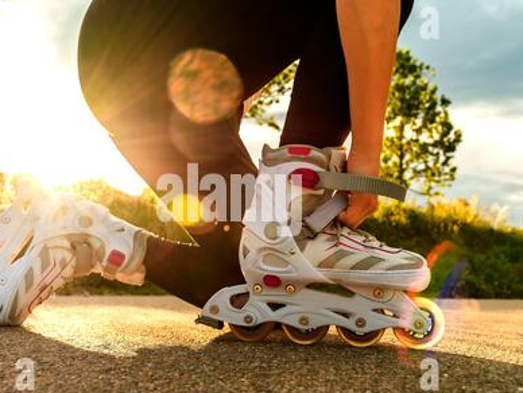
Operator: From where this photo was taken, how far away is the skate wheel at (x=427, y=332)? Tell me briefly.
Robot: Approximately 1.41 m.
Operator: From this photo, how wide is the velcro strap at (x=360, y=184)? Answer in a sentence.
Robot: I'd estimate 0.02 m.
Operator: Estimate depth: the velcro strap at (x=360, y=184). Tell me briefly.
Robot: 1.37 m.
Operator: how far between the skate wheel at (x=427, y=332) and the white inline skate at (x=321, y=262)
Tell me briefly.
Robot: Somewhere around 0.19 m.
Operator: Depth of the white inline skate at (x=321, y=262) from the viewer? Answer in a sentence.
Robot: The depth is 1.39 m.
